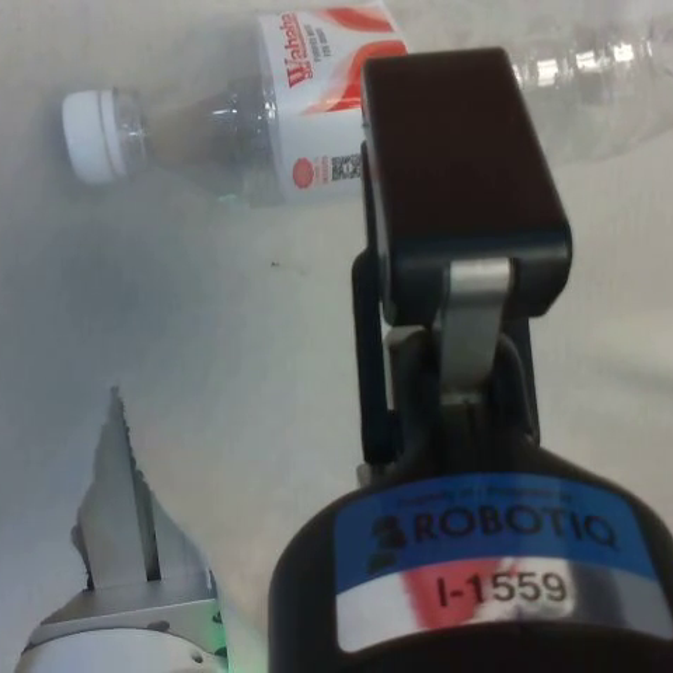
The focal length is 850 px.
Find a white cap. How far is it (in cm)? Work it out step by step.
Position in the image: (89, 111)
Edge pixels: (85, 92), (101, 185)
Size in pixels = √((101 − 85)² + (185 − 92)²) = 94 px
True size ≈ 3.2 cm
Distance from the camera = focal length × true size ÷ size in pixels = 850 × 3.2 ÷ 94 = 28.9 cm
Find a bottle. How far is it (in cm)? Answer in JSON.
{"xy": [612, 73], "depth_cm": 29.0}
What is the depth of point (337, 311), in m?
0.421
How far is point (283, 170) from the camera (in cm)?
29.5
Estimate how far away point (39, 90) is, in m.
0.326
